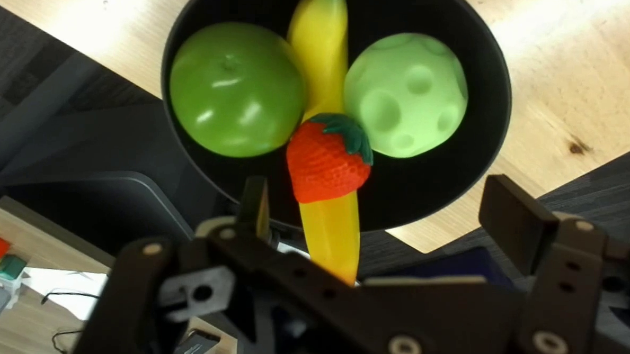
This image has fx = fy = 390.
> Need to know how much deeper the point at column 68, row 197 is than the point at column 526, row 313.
104.6 centimetres.
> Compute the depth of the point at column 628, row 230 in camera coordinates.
156.3 centimetres.
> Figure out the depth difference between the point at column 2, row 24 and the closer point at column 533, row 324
110.6 centimetres.
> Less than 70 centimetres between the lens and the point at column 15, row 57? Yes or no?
No.
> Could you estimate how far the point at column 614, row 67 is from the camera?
23.0 centimetres.
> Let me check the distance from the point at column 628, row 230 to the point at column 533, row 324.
193.5 centimetres.
